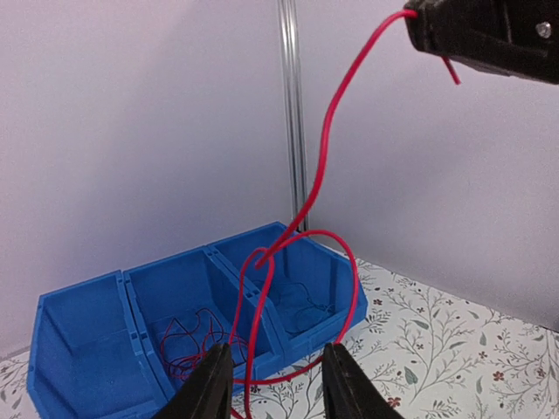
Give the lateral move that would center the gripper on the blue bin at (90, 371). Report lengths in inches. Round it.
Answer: Left by 11 in.
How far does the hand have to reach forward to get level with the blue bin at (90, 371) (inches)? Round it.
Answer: Approx. 6 in.
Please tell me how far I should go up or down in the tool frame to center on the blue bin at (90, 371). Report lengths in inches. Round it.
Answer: Down by 11 in.
